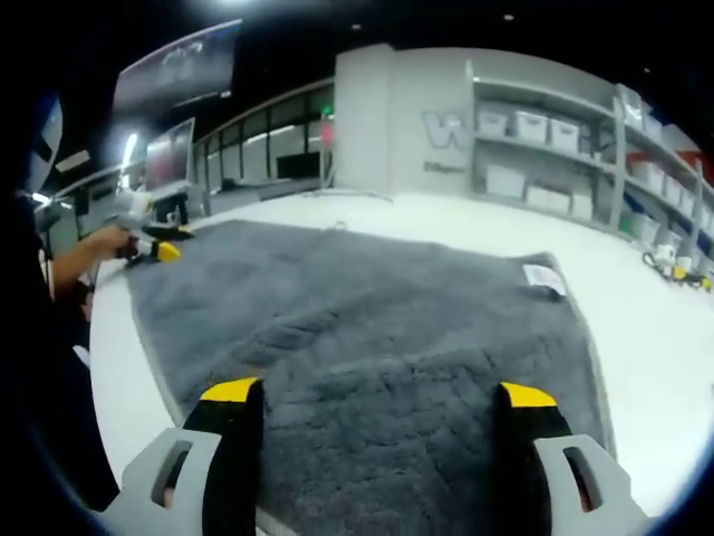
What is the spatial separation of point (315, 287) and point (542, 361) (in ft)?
0.662

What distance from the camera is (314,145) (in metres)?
3.476

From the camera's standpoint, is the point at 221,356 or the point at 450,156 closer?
the point at 221,356

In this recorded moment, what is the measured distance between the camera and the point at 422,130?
2306 millimetres

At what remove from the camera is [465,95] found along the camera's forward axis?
1913 mm

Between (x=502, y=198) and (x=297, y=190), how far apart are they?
2.189 metres

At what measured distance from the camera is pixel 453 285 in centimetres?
21.8

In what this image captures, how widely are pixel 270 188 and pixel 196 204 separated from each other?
1.647 m

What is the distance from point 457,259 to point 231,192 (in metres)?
2.773

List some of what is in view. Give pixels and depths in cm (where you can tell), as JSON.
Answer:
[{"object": "white label", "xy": [544, 277]}, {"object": "towel", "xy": [368, 335], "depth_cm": 16.1}]

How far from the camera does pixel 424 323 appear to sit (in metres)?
0.171

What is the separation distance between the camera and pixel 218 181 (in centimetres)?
473.8

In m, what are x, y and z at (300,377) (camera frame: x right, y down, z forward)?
(-0.040, 0.056, 0.122)

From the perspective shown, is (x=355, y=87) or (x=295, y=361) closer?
(x=295, y=361)

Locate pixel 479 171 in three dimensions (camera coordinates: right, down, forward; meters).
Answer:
(1.163, -1.155, 2.191)

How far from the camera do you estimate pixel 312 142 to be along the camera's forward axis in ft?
11.348

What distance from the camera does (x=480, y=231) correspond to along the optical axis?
1.441 ft
